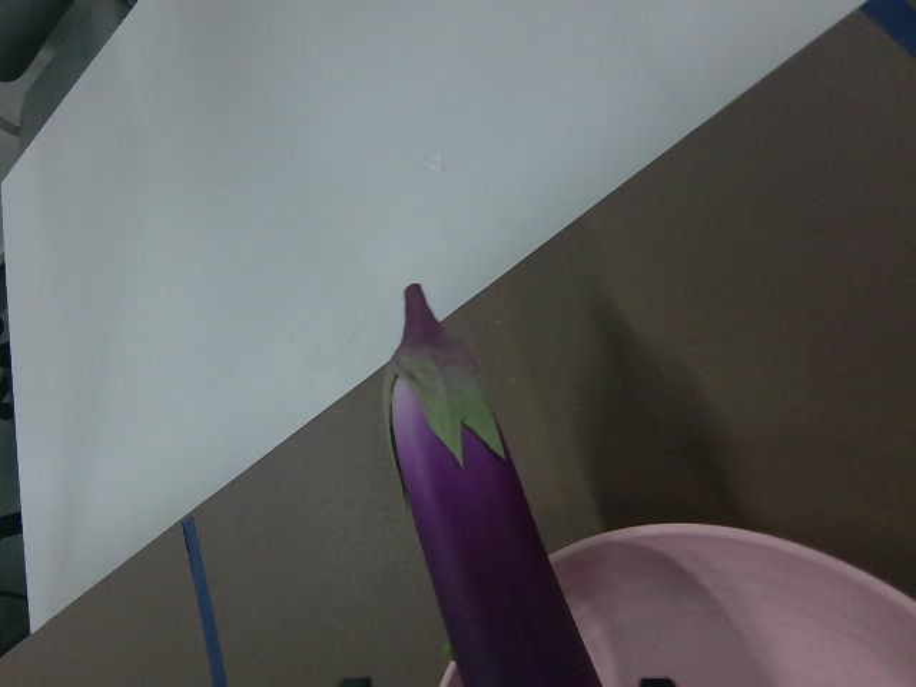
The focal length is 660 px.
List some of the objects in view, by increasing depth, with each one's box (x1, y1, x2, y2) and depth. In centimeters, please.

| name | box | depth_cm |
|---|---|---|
| pink bowl | [551, 524, 916, 687] | 21.0 |
| blue tape | [182, 517, 228, 687] | 35.4 |
| white board | [3, 0, 857, 630] | 44.7 |

